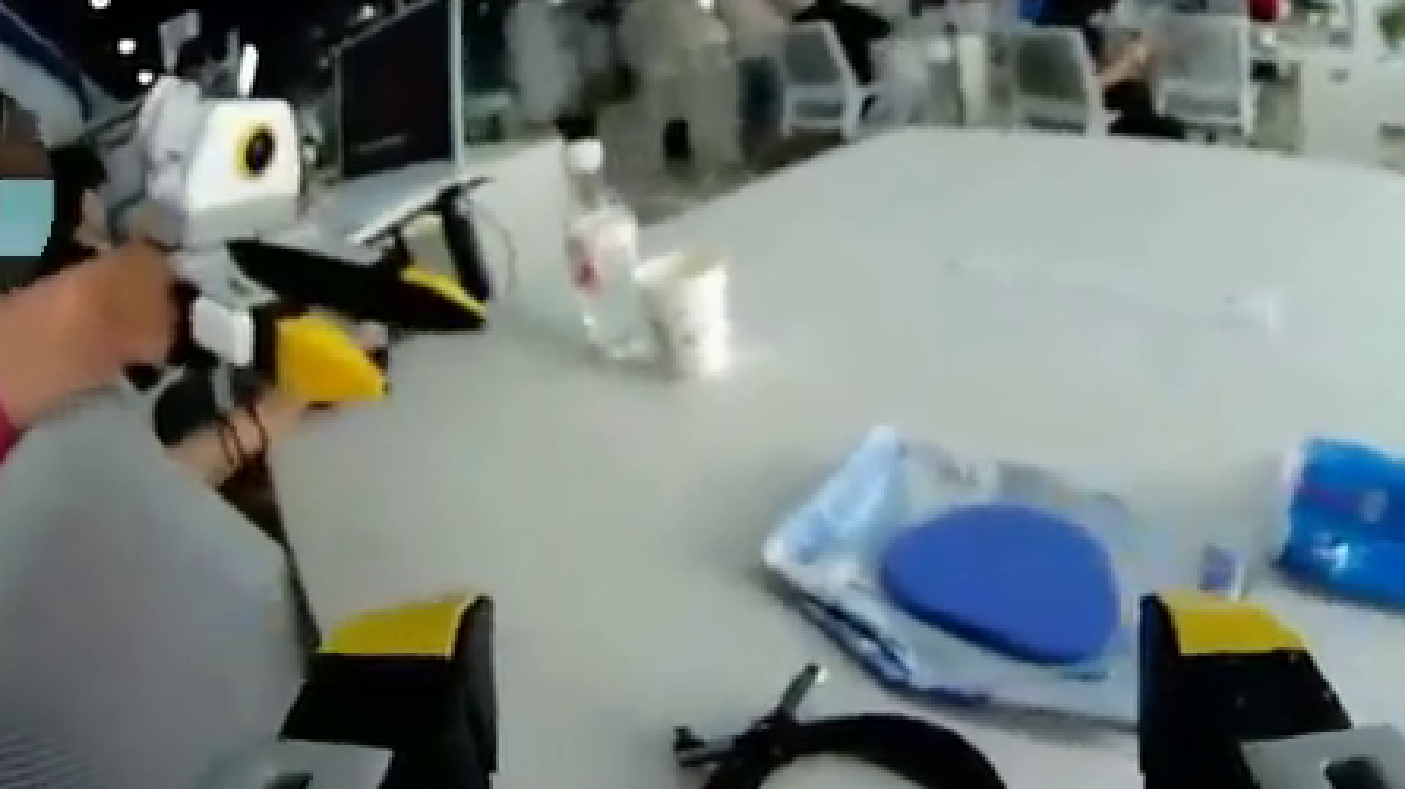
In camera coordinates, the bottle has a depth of 50.7cm.
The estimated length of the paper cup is 9.6cm.
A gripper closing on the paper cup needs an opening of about 5.8cm.
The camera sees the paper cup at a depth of 46.6cm.
